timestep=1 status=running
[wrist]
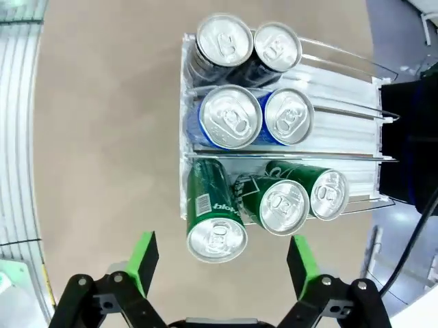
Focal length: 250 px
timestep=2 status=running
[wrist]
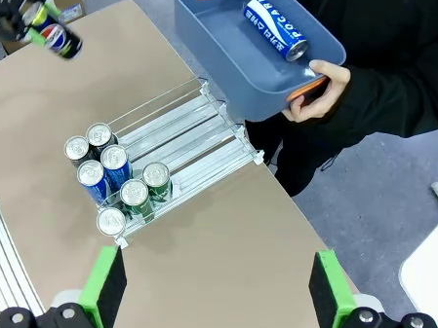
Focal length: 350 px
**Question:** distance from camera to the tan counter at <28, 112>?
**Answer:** Around 0.821 m

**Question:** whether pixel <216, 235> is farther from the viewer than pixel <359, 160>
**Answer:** No

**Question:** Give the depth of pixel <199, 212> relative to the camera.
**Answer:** Around 0.757 m

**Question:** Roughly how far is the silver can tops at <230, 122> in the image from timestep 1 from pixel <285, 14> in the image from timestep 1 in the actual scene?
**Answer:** Around 0.280 m

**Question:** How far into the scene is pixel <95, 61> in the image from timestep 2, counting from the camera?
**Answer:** Around 0.897 m

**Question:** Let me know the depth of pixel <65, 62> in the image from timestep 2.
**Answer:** Around 0.889 m

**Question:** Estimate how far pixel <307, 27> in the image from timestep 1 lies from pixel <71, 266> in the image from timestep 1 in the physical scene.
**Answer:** Around 0.543 m

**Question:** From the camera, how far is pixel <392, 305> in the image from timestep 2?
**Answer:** Around 1.585 m

